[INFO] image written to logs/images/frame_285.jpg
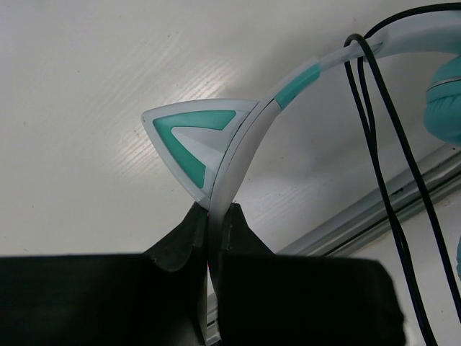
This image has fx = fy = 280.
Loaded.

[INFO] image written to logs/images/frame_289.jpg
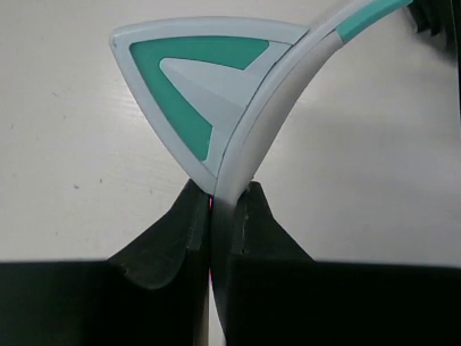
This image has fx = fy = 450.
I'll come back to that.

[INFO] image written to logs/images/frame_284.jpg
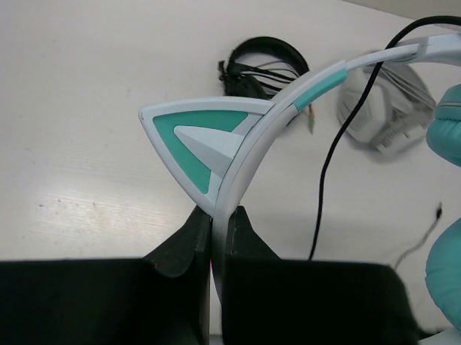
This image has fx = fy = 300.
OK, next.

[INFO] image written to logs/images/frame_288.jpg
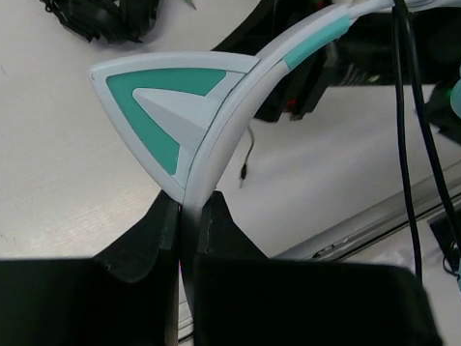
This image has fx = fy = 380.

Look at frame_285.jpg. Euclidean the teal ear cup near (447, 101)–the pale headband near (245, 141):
0.10 m
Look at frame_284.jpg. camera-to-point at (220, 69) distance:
0.53 m
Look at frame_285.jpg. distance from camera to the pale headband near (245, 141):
0.12 m
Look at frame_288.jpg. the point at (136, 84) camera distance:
0.11 m
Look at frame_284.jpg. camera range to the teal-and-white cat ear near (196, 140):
0.12 m
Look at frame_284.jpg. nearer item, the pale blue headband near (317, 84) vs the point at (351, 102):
the pale blue headband near (317, 84)
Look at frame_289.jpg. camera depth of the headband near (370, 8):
0.11 m
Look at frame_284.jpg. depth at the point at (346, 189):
0.55 m
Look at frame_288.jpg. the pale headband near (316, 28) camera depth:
0.11 m
